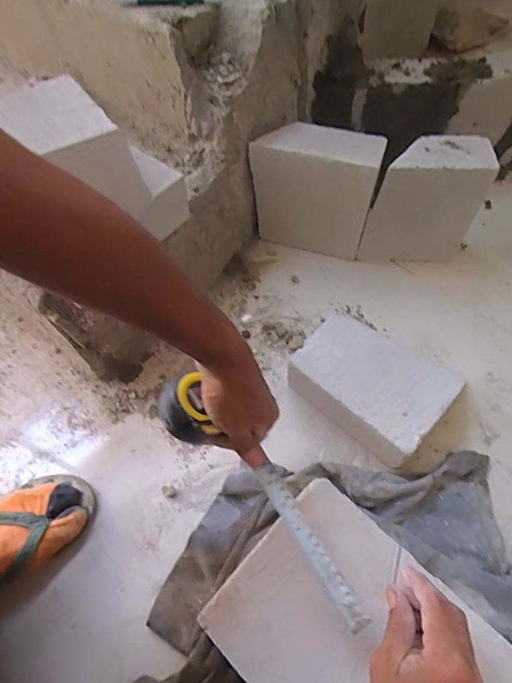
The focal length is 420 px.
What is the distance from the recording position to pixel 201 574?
51.9 cm

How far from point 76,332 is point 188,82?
1.256ft

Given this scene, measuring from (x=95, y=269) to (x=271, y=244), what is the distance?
0.543 m

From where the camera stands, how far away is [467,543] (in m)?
0.519

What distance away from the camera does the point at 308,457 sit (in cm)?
59.0

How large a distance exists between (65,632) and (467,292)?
746 mm

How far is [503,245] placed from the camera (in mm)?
762

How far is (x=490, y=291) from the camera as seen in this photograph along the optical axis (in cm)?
71.7

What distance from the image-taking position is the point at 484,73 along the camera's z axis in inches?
27.53

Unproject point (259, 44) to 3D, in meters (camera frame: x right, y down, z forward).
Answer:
(0.004, -0.399, 0.565)

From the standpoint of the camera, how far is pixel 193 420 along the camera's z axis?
15.87 inches

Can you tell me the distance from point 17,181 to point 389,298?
0.614m

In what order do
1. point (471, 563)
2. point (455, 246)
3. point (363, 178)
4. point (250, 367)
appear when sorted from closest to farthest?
point (250, 367)
point (471, 563)
point (363, 178)
point (455, 246)

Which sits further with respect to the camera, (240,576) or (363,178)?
(363,178)

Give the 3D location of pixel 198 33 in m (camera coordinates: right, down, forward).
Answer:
(-0.078, -0.421, 0.572)

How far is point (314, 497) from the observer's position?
49.0 cm

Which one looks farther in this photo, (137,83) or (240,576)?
(137,83)

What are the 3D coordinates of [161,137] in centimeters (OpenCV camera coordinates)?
(-15.7, -34.1, 70.2)

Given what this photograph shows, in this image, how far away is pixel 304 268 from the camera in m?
0.754

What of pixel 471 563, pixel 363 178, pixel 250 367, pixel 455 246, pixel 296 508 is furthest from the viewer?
pixel 455 246

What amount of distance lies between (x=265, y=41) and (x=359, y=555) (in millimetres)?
654

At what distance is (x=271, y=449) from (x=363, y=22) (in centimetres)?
72.5

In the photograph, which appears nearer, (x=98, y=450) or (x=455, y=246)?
(x=98, y=450)
